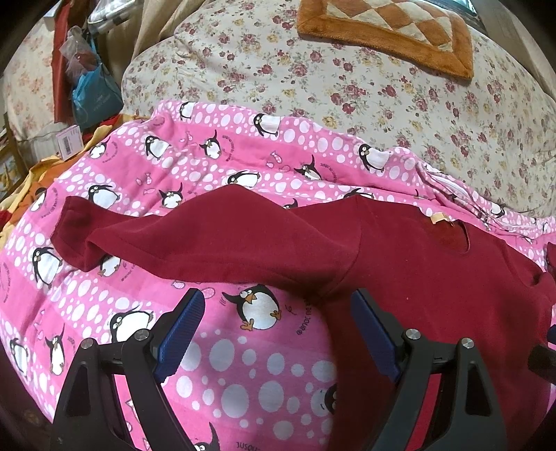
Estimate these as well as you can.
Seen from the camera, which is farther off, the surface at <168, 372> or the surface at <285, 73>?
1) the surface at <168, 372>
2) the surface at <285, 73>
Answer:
2) the surface at <285, 73>
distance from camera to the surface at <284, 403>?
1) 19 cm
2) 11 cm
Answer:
2) 11 cm
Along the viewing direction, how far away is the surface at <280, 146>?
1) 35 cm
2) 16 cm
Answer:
1) 35 cm
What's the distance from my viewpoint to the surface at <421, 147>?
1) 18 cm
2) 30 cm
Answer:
2) 30 cm
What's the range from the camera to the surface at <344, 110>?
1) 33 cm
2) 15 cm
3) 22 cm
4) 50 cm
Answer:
1) 33 cm
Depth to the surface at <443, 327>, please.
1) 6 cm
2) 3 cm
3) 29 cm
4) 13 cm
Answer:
4) 13 cm
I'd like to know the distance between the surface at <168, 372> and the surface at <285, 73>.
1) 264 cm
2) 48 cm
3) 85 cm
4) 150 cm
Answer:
2) 48 cm
